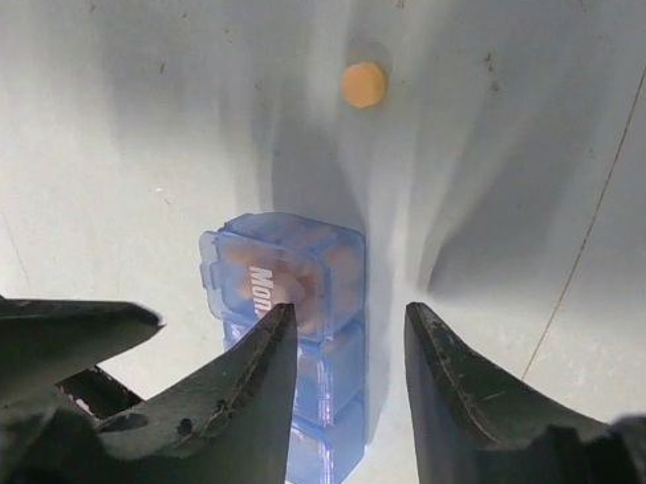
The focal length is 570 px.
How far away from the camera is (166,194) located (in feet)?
0.672

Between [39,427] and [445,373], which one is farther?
[445,373]

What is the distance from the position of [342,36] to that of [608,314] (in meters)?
0.091

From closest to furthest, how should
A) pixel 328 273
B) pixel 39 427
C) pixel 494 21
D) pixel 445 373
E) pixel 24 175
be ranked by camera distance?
1. pixel 39 427
2. pixel 445 373
3. pixel 494 21
4. pixel 328 273
5. pixel 24 175

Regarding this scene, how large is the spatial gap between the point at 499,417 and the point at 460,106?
77 millimetres

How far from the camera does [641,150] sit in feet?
0.358

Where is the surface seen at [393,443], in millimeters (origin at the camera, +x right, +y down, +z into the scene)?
(23, 65, 181)

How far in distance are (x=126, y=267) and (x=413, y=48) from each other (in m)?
0.157

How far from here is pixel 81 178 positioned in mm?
234

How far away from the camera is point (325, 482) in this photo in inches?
6.71

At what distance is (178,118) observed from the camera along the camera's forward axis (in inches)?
7.35

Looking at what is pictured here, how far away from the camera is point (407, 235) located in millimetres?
150

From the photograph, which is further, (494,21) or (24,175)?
(24,175)

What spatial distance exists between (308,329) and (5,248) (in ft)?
0.717

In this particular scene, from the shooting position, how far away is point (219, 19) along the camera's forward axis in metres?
0.162

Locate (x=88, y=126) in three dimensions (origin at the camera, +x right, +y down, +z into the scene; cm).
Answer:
(-8.8, -4.3, 21.9)

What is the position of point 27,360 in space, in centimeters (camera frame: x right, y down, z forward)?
(-8.1, 3.2, 16.0)

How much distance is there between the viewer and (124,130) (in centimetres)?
20.6

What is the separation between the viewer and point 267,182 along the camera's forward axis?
0.174 meters

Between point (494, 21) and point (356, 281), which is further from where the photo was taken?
point (356, 281)

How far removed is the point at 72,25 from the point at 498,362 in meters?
0.179

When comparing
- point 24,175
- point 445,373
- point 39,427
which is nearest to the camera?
point 39,427
